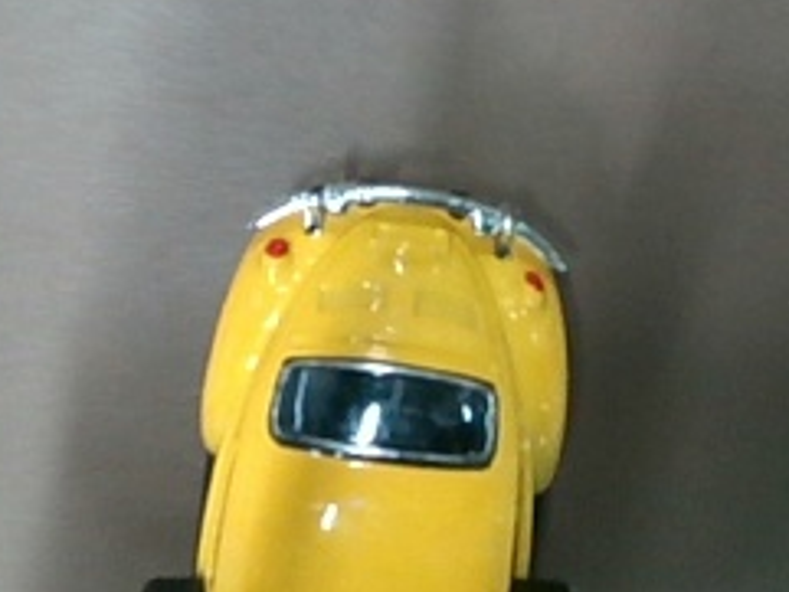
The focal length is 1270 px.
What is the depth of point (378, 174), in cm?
17.1
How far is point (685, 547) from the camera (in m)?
0.181
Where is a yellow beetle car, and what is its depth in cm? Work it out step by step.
Location: (391, 348)
Endpoints: (201, 556), (507, 584)
Span in the image = √((507 - 201)² + (584 - 556)²) = 307 px
Actual span ≈ 3.7 cm
Depth = focal length × actual span / span in the image = 1270 × 3.7 / 307 = 15.3 cm
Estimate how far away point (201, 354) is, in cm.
17.5
